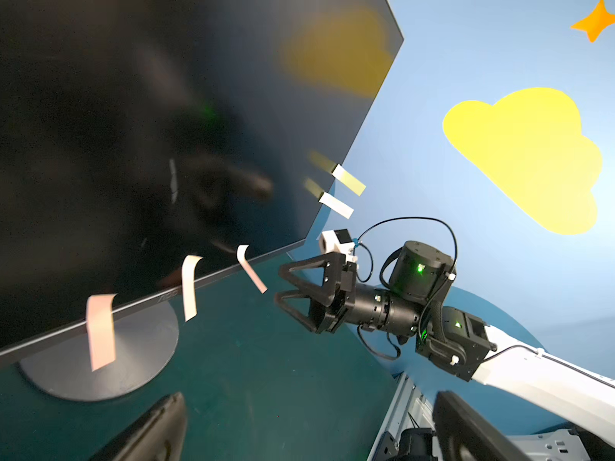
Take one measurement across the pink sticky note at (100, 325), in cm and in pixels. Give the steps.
Physical size ~ 6.8 cm
Opposite edges: (100, 294), (100, 367)
Size in the image = 367 - 294 = 73 px
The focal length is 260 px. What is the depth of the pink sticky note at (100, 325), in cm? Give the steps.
Distance = focal length * physical size / size in the image = 260 * 6.8 / 73 = 24.2 cm
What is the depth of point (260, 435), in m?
0.436
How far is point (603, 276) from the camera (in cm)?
51.0
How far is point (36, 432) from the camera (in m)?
0.297
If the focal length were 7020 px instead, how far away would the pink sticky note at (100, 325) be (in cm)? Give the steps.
Distance = focal length * physical size / size in the image = 7020 * 6.8 / 73 = 653.9 cm
